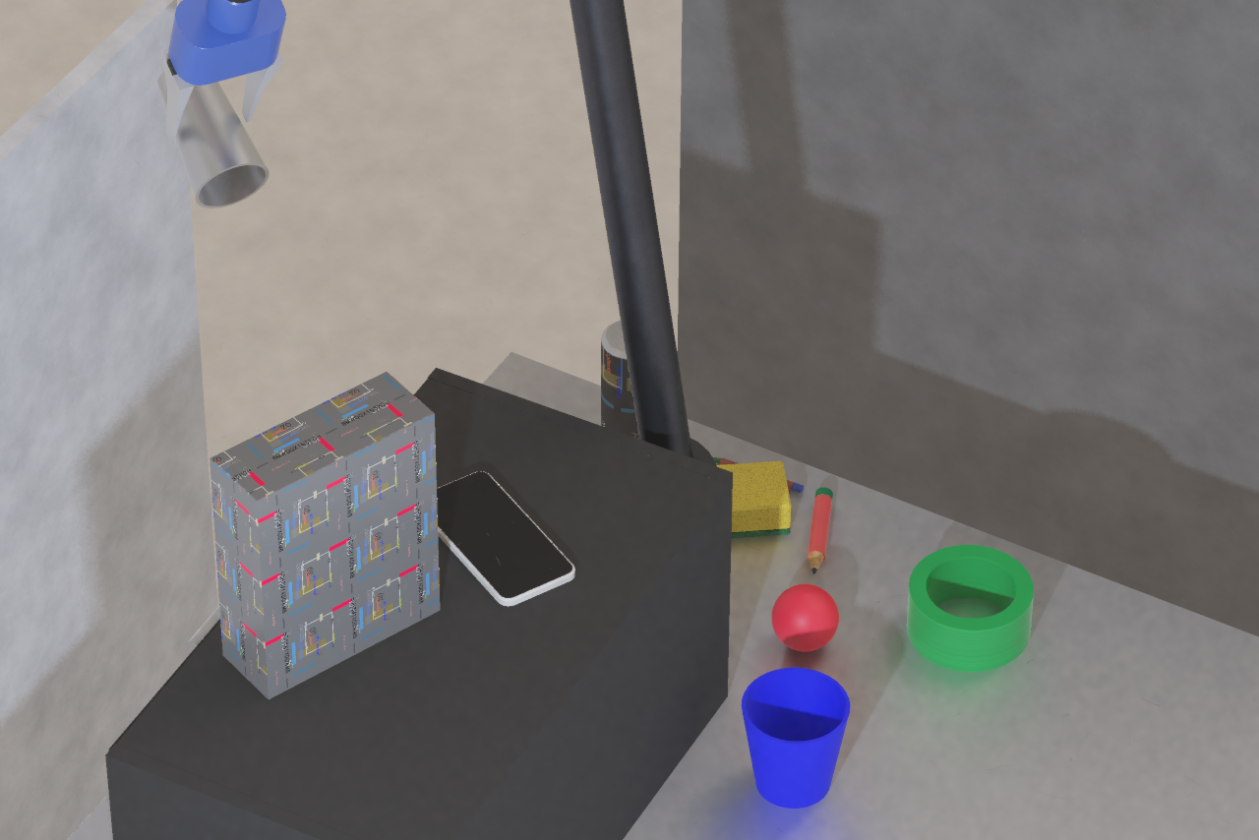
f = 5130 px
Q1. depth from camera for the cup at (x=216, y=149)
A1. 14.0ft

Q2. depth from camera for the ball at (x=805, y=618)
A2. 14.0ft

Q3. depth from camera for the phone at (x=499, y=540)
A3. 13.3ft

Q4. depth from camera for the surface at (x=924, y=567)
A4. 14.2ft

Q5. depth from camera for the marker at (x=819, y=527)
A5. 14.4ft

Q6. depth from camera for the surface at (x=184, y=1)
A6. 13.7ft

